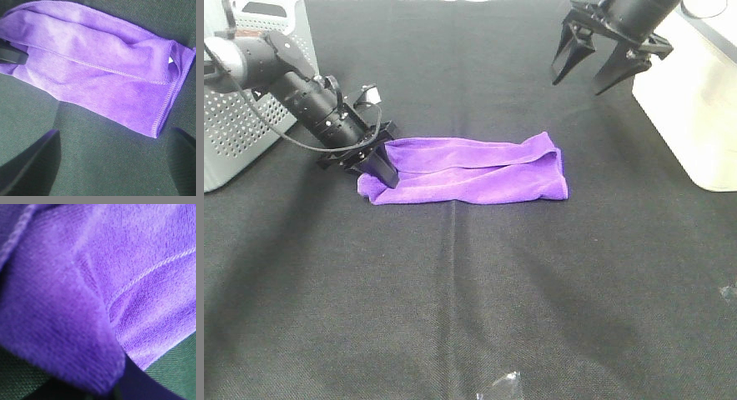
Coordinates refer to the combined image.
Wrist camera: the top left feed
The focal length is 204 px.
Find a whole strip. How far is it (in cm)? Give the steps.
Position in the image: (104, 77)
Opposite edges: (71, 102), (106, 14)
Size in pixels = √((106 - 71)² + (102 - 14)²) = 95 px
Real size ≈ 13.5 cm
Depth = focal length · real size / size in pixels = 204 · 13.5 / 95 = 29.0 cm
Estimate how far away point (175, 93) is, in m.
0.251
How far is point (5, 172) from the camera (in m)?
0.074
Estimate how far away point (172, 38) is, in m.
0.253
